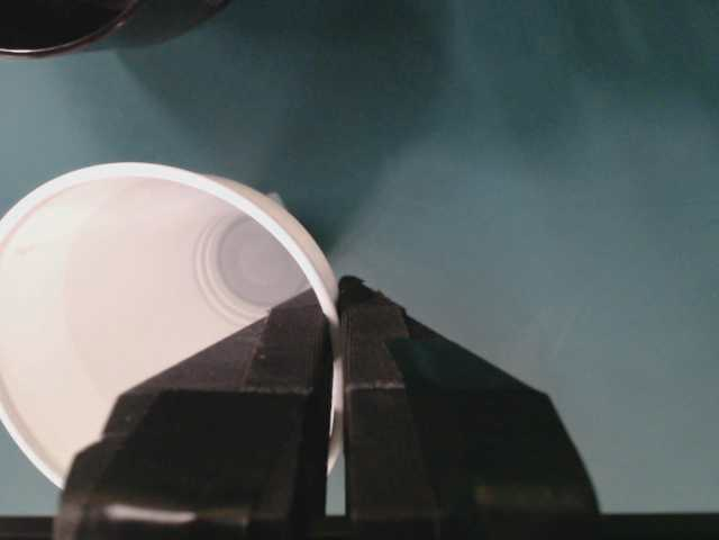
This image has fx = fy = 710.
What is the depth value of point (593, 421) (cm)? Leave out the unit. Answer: 22
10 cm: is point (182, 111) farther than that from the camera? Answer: Yep.
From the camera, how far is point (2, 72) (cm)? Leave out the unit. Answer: 20
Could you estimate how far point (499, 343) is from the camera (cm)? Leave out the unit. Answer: 22
